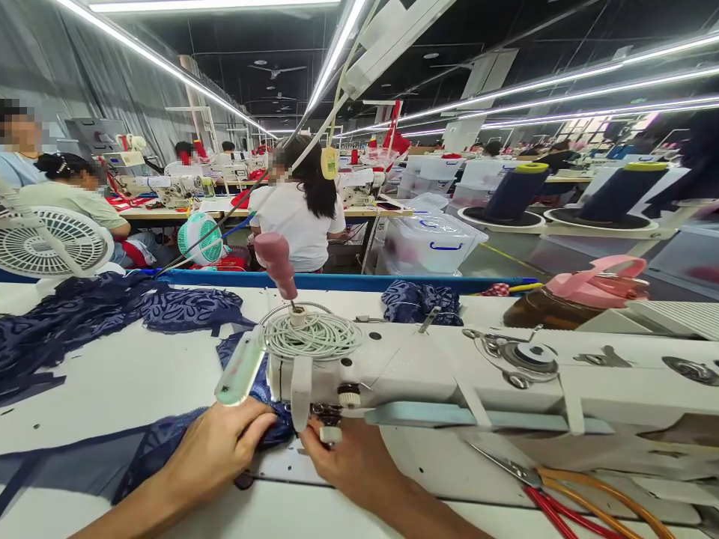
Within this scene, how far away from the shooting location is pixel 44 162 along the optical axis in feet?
2.10

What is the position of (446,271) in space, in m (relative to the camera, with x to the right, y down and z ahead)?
(0.506, 0.014, 1.733)

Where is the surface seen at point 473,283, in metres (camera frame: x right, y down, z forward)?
(0.312, 0.056, 0.831)

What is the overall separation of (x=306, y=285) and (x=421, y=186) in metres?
4.36

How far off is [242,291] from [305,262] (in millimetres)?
559

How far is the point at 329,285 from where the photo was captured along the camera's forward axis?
0.70 m

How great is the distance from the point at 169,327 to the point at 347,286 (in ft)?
1.60

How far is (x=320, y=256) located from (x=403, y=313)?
690mm

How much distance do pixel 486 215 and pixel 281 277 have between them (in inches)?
18.91

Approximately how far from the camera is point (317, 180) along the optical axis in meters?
0.90

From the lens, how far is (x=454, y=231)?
4.910 ft

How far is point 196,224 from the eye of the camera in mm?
915

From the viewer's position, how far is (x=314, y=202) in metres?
0.91

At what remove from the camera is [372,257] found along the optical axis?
2.25 metres

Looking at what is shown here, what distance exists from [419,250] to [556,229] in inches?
40.25

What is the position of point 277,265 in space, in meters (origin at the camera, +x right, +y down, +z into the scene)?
(-0.048, -0.003, 0.134)

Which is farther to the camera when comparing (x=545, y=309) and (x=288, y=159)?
(x=288, y=159)

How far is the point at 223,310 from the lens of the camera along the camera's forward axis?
17.49 inches

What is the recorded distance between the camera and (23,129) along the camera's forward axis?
72.5 cm
